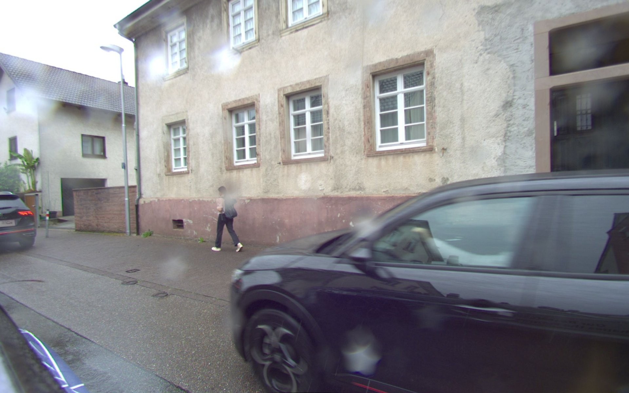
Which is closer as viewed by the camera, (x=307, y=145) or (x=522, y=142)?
(x=522, y=142)

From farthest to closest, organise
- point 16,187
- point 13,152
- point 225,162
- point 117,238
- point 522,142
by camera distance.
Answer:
point 16,187, point 13,152, point 117,238, point 225,162, point 522,142

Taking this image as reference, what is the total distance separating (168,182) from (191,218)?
5.25 ft

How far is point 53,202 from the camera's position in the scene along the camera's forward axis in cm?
1791

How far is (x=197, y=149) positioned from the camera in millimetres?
9329

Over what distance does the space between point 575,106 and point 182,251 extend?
8.94m

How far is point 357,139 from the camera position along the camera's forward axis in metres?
6.47

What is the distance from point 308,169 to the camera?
7.16 metres

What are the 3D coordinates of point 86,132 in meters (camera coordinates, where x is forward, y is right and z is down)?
(19.41, -13.23, -3.62)

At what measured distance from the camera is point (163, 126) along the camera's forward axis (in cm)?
1024

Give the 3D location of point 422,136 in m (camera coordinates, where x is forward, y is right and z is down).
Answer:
(6.39, 2.21, -1.11)

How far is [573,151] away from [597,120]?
620 millimetres

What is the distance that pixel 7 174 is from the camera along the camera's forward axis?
1863 centimetres

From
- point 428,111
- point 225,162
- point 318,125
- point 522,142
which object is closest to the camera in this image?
point 522,142

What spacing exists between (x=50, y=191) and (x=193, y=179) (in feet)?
44.8

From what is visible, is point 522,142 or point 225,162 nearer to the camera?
point 522,142

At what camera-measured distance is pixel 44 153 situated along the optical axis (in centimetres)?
1764

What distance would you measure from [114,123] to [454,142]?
21.6 meters

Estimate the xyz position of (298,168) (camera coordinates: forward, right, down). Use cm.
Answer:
(730, -24, -59)

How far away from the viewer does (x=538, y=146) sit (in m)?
4.83

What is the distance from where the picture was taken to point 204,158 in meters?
9.17

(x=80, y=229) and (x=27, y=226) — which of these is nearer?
(x=27, y=226)

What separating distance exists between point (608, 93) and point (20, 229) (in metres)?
13.5
